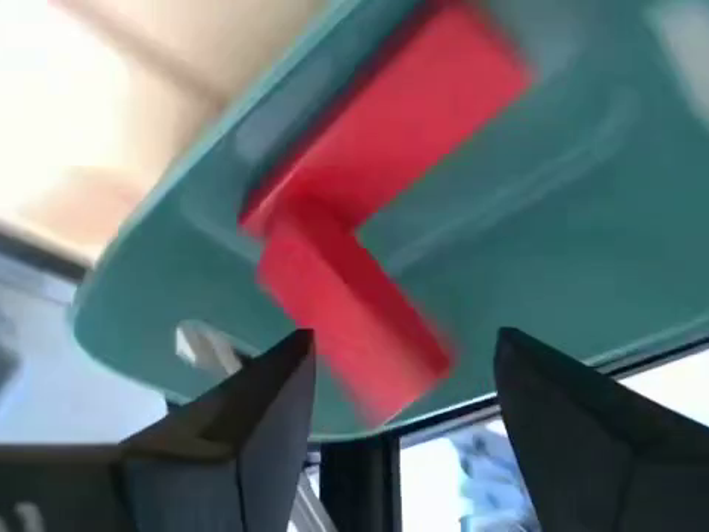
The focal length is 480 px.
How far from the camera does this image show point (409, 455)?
23.6cm

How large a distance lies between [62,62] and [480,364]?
0.506ft

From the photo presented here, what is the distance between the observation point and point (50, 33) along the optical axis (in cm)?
12.7

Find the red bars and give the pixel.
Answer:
[401,123]

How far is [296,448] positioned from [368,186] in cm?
7.1

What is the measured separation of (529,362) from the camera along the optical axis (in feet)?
0.284

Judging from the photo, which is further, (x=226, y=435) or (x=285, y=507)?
(x=285, y=507)

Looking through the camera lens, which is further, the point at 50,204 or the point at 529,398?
the point at 50,204

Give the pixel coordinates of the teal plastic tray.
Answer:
(621,251)

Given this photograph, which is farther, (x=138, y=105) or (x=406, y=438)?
(x=406, y=438)

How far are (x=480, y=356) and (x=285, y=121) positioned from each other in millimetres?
96

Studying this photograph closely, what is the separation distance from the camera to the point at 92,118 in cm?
14.8

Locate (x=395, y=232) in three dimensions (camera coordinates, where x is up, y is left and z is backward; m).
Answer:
(0.012, -0.015, -0.173)

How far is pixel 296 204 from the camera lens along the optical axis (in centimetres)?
13.3

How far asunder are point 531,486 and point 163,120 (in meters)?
0.138

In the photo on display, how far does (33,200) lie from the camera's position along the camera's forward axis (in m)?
0.176

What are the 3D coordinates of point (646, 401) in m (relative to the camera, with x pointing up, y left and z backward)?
(-0.020, -0.044, -0.070)

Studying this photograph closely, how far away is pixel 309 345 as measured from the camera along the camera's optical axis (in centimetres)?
9.7

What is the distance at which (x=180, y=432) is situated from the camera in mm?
61
